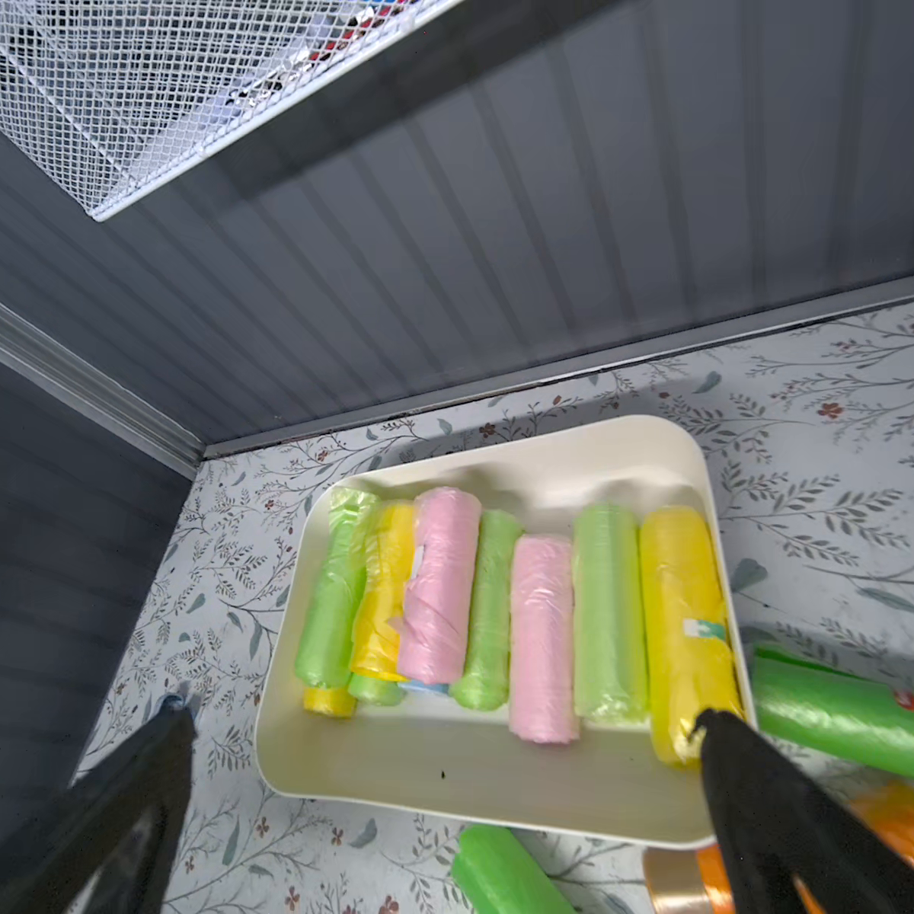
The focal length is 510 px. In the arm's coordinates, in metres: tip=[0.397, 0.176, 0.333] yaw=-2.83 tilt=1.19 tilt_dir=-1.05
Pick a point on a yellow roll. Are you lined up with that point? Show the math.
Yellow roll: at (688, 645)
Where the gripper would land if lowered straight down: (669, 839)
Gap right in the picture ≈ 0.032 m
Gap up in the picture ≈ 0.094 m
Picture right, in the arm's axes = (cos(yaw), sin(yaw)) = (cos(-2.83), sin(-2.83)) = (-0.952, -0.307)
Picture up, in the arm's axes = (-sin(yaw), cos(yaw)) = (0.307, -0.952)
Move = gap right × picture right + gap up × picture up = 0.032 × (-0.952, -0.307) + 0.094 × (0.307, -0.952) = (-0.002, -0.099) m
Goal = tip + move = (0.397, 0.176) + (-0.002, -0.099) = (0.395, 0.077) m
Distance to move = √((-0.002)² + (-0.099)²) = 0.099 m
Lined up (within 0.02 m)? 0.099 ≥ 0.02, so no
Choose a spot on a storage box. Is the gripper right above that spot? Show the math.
Storage box: at (424, 756)
Where the gripper would land if lowered straight down: (669, 839)
Gap right in the picture ≈ -0.188 m
Gap up in the picture ≈ 0.059 m
Picture right, in the arm's axes = (cos(yaw), sin(yaw)) = (cos(-2.83), sin(-2.83)) = (-0.952, -0.307)
Picture up, in the arm's axes = (-sin(yaw), cos(yaw)) = (0.307, -0.952)
Move = gap right × picture right + gap up × picture up = -0.188 × (-0.952, -0.307) + 0.059 × (0.307, -0.952) = (0.197, 0.002) m
Goal = tip + move = (0.397, 0.176) + (0.197, 0.002) = (0.594, 0.178) m
Distance to move = √(0.197² + 0.002²) = 0.197 m
Lined up (within 0.02 m)? 0.197 ≥ 0.02, so no
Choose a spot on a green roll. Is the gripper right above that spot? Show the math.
Green roll: at (480, 690)
Where the gripper would land if lowered straight down: (669, 839)
Gap right in the picture ≈ -0.115 m
Gap up in the picture ≈ 0.086 m
Picture right, in the arm's axes = (cos(yaw), sin(yaw)) = (cos(-2.83), sin(-2.83)) = (-0.952, -0.307)
Picture up, in the arm's axes = (-sin(yaw), cos(yaw)) = (0.307, -0.952)
Move = gap right × picture right + gap up × picture up = -0.115 × (-0.952, -0.307) + 0.086 × (0.307, -0.952) = (0.136, -0.047) m
Goal = tip + move = (0.397, 0.176) + (0.136, -0.047) = (0.533, 0.129) m
Distance to move = √(0.136² + (-0.047)²) = 0.144 m
Lined up (within 0.02 m)? 0.144 ≥ 0.02, so no
